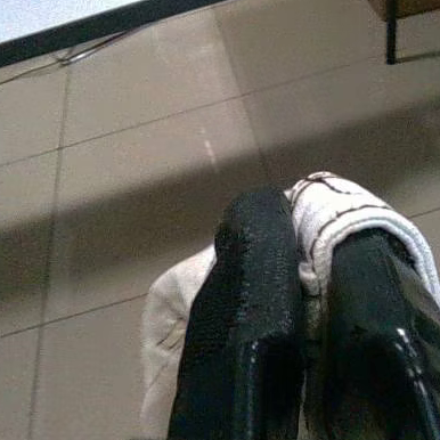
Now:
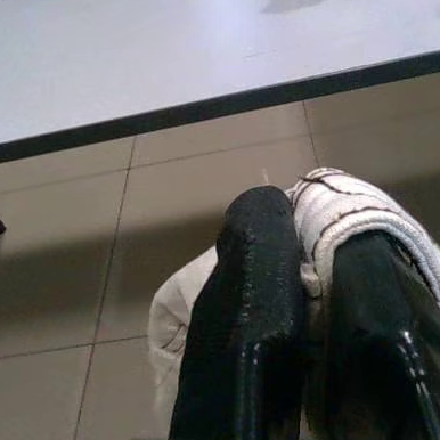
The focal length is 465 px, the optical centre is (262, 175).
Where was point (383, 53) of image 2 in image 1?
out of view
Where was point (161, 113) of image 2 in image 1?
[48, 34]
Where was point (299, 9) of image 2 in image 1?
out of view
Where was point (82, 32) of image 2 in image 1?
out of view
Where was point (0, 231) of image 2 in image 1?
out of view
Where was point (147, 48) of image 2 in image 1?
out of view
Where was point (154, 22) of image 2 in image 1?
out of view
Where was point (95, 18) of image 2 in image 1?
out of view
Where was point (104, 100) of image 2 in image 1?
out of view
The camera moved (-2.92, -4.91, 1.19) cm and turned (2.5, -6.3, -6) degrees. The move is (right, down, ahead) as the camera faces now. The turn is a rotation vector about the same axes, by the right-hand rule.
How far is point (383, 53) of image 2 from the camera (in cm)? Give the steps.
In image 1: out of view, so can't triangulate
Depth ≈ 29.1 cm
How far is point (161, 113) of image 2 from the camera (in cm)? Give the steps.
In image 1: (48, 34)
Lens distortion: small
Corrected for the turn = (48, 34) rotated by (-2.5, 6.3, 6) degrees = (123, 43)
Shift in y = 43 - 113 = -70 px
Pixels from centre = 43 - 175 = -132 px
Depth = (focal length * move down - pixels from centre * move ahead) / shift = (465 * (-4.91) - (-132) * 1.19) / (-70) = (-2283.15 - (-157.08)) / (-70) = -2126.07 / (-70) = 30.4 cm
